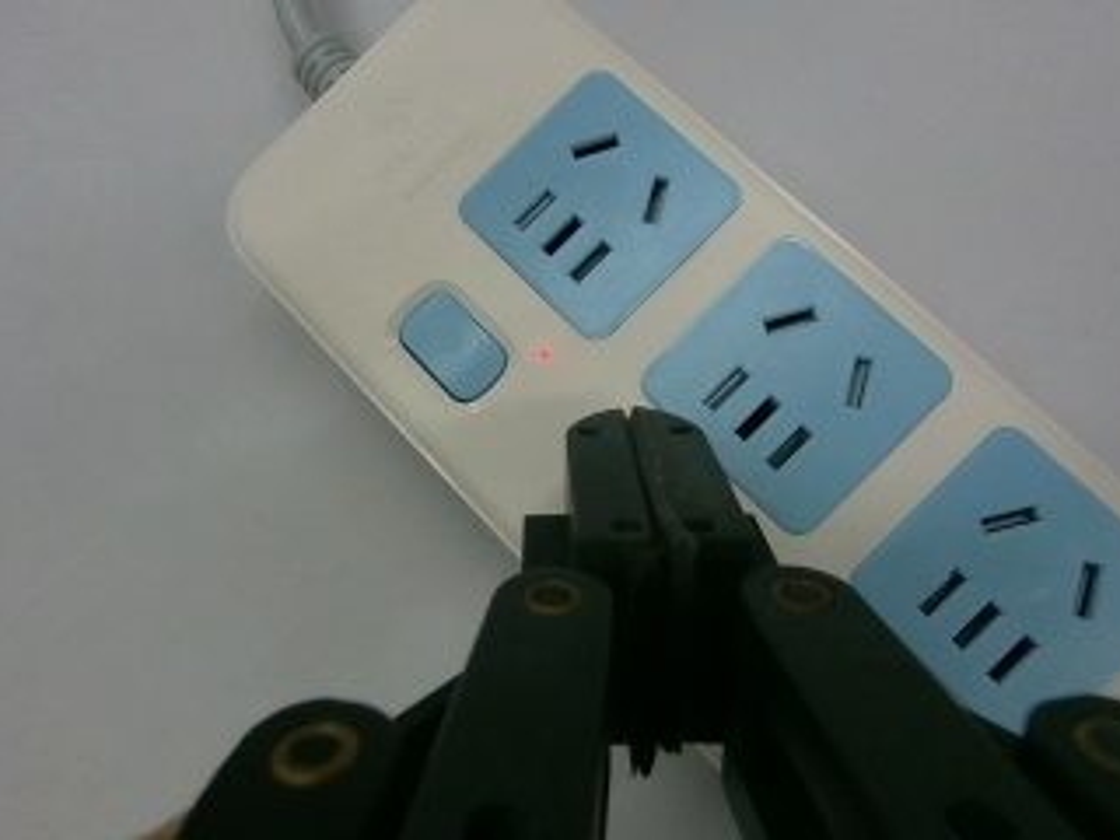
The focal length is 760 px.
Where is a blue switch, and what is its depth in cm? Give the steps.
Pixel: (449, 341)
Edge pixels: (414, 309), (491, 386)
Span in the image = √((491 − 414)² + (386 − 309)²) = 109 px
Real span ≈ 1.8 cm
Distance = focal length × real span / span in the image = 760 × 1.8 / 109 = 12.6 cm
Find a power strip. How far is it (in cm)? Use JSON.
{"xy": [533, 253], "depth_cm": 12.2}
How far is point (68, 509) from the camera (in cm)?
15.8
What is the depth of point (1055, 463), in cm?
10.8
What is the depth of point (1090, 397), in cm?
13.8
